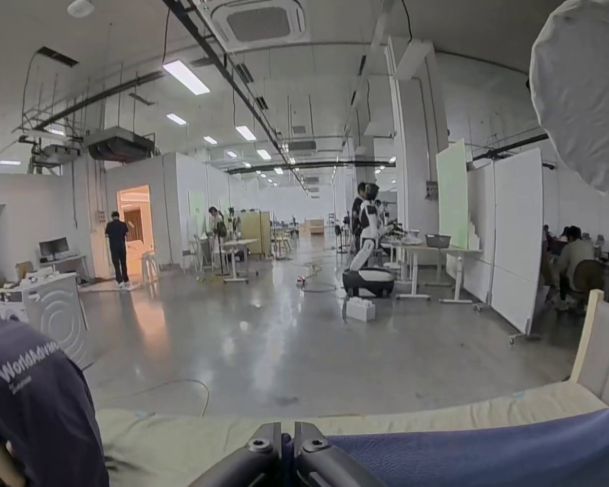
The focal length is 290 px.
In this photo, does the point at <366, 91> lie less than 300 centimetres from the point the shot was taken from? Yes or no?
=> no
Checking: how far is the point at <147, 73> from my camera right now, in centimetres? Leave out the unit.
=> 401.0
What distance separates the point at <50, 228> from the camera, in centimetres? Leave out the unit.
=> 514.5
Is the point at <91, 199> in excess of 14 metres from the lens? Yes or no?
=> no
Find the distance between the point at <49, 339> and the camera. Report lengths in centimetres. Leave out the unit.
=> 49.6
